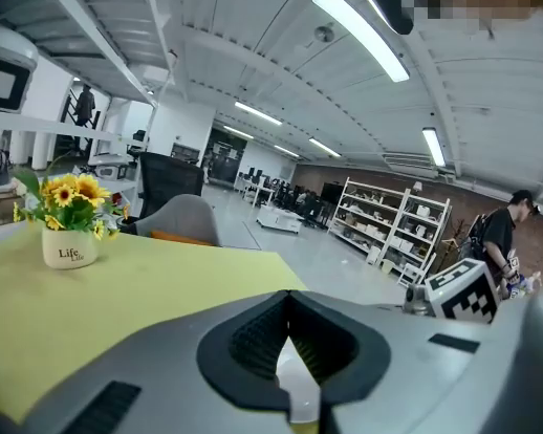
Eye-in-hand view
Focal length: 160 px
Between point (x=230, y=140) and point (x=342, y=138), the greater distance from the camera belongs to point (x=230, y=140).
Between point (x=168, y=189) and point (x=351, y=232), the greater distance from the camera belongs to point (x=351, y=232).
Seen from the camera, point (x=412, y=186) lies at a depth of 3.24m.
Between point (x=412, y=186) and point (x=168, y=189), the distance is 4.97m.
